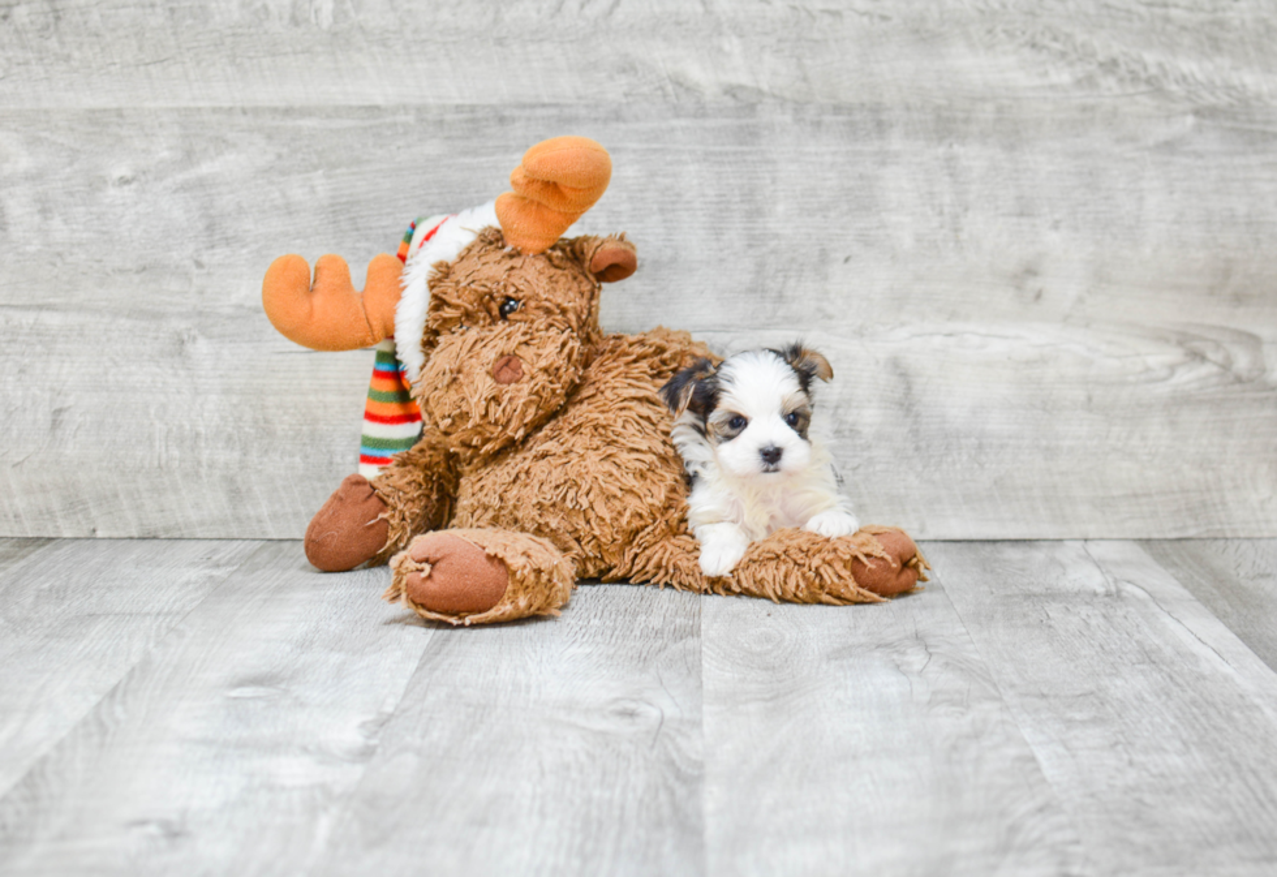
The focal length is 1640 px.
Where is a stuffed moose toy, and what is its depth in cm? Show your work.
Pixel: (533, 418)
Opposite edges: (283, 257), (872, 601)
Size in pixels = √((872 - 283)² + (601 - 257)²) = 682 px
True size ≈ 46.0 cm
Distance from the camera = focal length · true size / size in pixels = 1640 · 46.0 / 682 = 110.6 cm
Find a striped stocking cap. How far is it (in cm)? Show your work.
Pixel: (407, 339)
Opposite edges: (368, 477), (448, 214)
Size in pixels = √((448 - 368)² + (477 - 214)²) = 275 px
True size ≈ 19.3 cm
Distance from the camera = focal length · true size / size in pixels = 1640 · 19.3 / 275 = 115.1 cm
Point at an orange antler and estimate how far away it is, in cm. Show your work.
Pixel: (331, 301)
Opposite edges: (262, 299), (396, 304)
Size in pixels = √((396 - 262)² + (304 - 299)²) = 134 px
True size ≈ 9.1 cm
Distance from the camera = focal length · true size / size in pixels = 1640 · 9.1 / 134 = 111.4 cm
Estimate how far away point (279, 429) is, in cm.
127.3
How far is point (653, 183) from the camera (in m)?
1.234
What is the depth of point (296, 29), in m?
1.220
